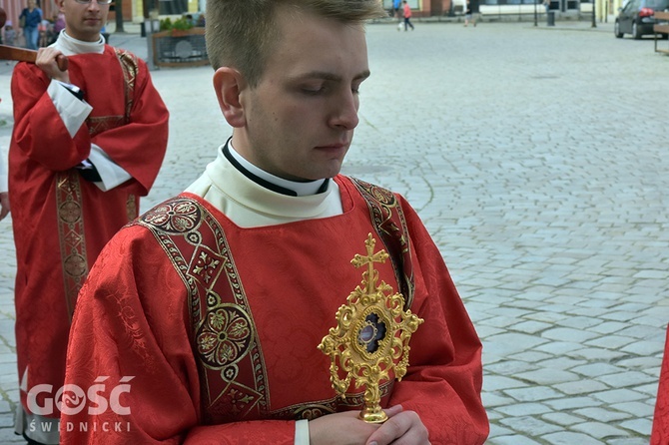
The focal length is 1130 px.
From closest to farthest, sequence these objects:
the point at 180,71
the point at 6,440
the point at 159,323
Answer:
the point at 159,323, the point at 6,440, the point at 180,71

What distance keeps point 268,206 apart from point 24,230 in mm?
2743

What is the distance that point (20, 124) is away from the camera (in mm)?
4426

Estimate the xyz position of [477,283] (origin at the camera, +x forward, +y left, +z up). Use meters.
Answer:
(7.13, -0.91, -0.39)

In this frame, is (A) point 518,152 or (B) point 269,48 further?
(A) point 518,152

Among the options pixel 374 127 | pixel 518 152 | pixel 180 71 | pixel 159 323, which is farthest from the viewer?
pixel 180 71

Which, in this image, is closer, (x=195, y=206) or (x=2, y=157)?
(x=195, y=206)

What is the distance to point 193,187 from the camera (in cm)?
215

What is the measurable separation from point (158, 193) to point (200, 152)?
8.87 ft

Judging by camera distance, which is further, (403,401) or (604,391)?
(604,391)

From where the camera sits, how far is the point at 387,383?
2.14 metres

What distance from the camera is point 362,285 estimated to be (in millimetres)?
2033

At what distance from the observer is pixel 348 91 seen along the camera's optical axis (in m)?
1.97

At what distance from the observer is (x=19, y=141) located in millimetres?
4391

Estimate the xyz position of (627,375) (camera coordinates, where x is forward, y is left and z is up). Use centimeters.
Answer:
(535, -139, -73)

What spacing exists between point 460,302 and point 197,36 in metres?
25.1

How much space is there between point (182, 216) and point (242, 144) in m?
0.18

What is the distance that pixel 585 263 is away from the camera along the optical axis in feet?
24.5

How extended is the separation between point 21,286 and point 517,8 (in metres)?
53.3

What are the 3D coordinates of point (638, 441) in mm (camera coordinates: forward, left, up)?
(4578, -1237, -891)

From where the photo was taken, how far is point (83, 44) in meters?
4.54

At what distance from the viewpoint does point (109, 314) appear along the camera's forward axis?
1932 millimetres

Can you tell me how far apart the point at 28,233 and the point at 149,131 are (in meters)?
0.64
